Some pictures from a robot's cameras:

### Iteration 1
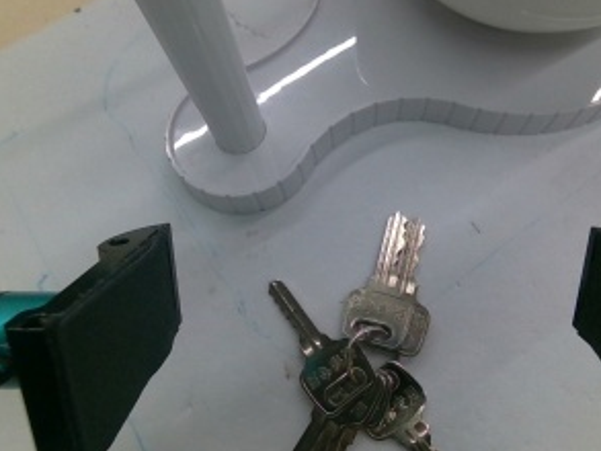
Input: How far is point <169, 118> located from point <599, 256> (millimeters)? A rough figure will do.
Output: 156 mm
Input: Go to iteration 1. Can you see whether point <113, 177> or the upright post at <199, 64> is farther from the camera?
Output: point <113, 177>
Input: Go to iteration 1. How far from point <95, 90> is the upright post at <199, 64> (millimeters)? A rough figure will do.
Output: 101 mm

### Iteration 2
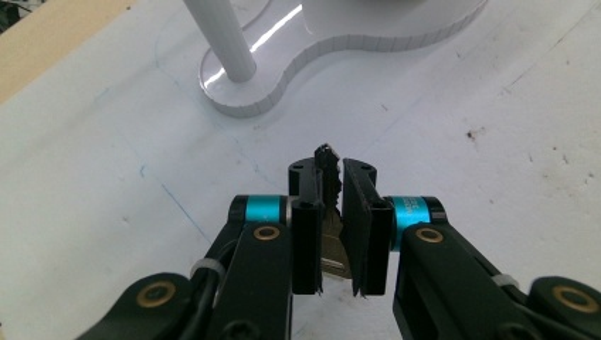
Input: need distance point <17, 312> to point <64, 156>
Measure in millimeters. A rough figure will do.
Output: 103 mm
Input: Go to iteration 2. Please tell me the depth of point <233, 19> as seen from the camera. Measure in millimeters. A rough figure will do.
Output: 160 mm
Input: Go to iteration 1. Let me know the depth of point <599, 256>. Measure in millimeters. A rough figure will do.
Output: 87 mm

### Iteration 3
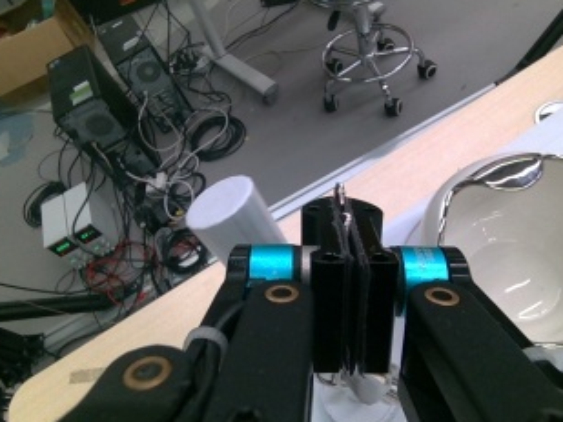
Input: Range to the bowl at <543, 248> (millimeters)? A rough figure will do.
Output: 290 mm
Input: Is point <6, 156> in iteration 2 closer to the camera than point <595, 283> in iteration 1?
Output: no
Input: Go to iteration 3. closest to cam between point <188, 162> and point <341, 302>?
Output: point <341, 302>

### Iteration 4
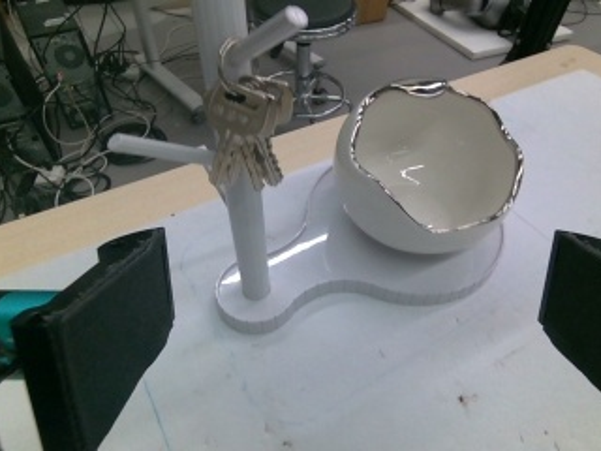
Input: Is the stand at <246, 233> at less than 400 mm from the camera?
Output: yes
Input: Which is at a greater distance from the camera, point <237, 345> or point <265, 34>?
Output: point <237, 345>
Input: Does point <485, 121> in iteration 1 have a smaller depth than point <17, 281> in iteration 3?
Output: yes
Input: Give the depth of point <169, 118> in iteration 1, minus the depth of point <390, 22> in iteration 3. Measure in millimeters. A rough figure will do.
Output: -1492 mm
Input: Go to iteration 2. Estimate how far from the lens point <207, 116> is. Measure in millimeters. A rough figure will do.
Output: 215 mm
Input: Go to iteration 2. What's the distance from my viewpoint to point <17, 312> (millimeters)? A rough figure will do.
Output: 194 mm
